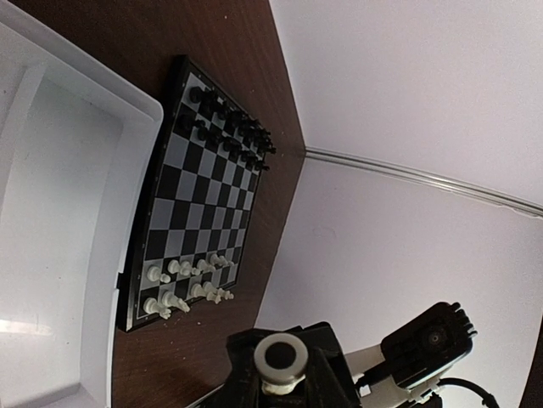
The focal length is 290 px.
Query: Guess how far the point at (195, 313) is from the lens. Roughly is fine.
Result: The camera is 16in from the point at (195, 313).
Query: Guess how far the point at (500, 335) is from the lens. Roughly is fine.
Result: The camera is 26in from the point at (500, 335).
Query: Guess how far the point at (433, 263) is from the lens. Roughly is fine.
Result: The camera is 31in from the point at (433, 263).
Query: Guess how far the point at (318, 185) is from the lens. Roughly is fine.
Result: The camera is 36in from the point at (318, 185).
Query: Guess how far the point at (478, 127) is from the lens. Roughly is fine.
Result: The camera is 22in from the point at (478, 127).
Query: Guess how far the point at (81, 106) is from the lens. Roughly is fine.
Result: The camera is 6in from the point at (81, 106).
